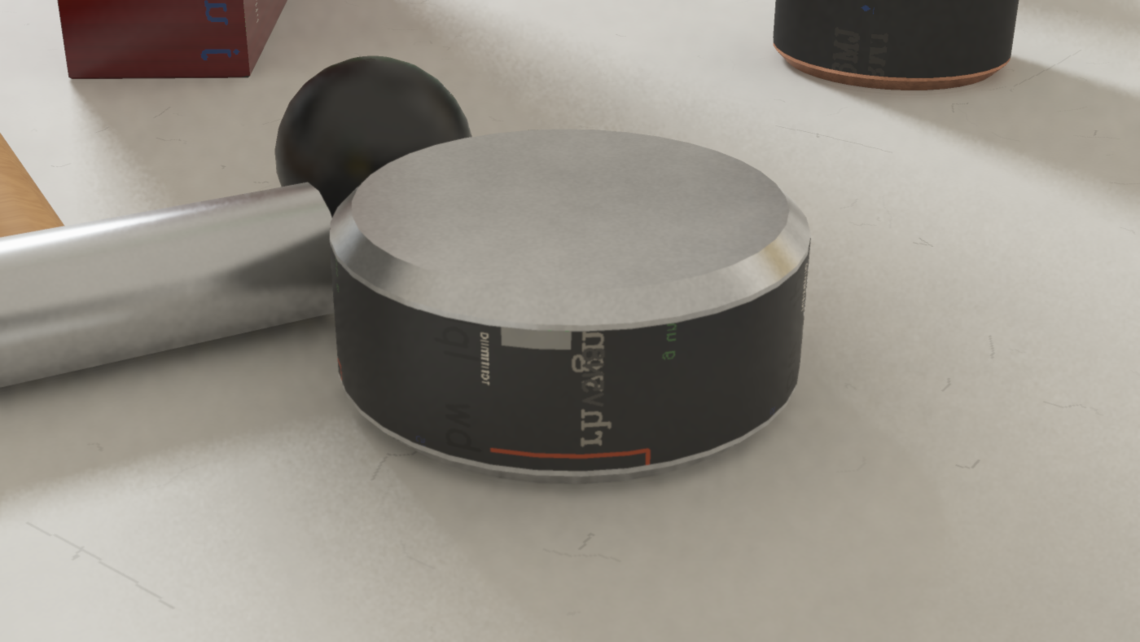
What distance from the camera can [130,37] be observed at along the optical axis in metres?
0.44

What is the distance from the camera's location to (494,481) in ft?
0.79

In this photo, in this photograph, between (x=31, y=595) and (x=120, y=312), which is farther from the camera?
(x=120, y=312)

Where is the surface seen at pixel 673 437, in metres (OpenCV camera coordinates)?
(0.017, 0.019, 0.236)

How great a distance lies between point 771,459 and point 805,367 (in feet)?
0.12

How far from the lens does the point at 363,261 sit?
0.789 feet

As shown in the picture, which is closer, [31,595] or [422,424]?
[31,595]

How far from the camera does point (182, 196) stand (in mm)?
355

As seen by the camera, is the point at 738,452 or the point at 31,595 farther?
the point at 738,452

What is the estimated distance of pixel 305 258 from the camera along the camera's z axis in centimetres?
27.9

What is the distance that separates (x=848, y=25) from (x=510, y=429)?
0.792ft

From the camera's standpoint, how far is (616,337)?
0.23 m

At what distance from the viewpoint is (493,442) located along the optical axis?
0.769ft

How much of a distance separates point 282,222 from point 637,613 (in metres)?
0.11

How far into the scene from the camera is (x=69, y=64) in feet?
1.44

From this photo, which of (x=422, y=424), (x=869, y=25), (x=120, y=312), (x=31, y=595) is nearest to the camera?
(x=31, y=595)

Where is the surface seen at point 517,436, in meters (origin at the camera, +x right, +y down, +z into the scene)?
(-0.008, 0.018, 0.233)

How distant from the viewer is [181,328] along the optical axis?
27.2cm

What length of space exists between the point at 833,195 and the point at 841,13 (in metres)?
0.09

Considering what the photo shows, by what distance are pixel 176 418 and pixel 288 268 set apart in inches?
1.45

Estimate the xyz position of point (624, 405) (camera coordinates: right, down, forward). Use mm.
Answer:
(9, 13, 231)

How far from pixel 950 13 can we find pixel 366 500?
0.867 feet

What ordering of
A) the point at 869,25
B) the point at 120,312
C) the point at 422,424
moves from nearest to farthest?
1. the point at 422,424
2. the point at 120,312
3. the point at 869,25
